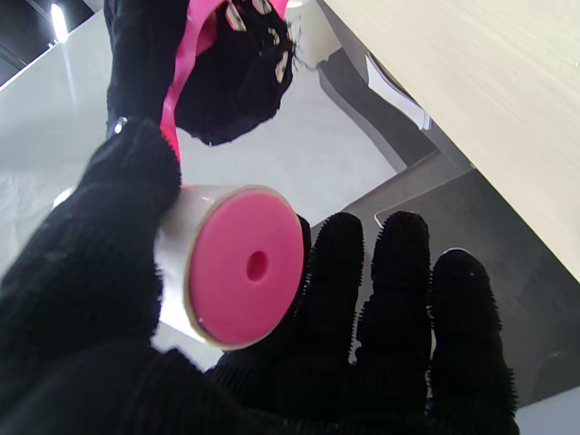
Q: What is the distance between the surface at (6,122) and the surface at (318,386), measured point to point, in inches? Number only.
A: 46.3
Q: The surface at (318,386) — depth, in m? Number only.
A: 0.096
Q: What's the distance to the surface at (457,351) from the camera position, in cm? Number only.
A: 9.8
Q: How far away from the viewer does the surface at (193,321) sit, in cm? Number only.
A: 7.9
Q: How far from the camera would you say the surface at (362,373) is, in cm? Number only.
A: 10.0
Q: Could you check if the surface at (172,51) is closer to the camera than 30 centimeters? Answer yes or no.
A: Yes
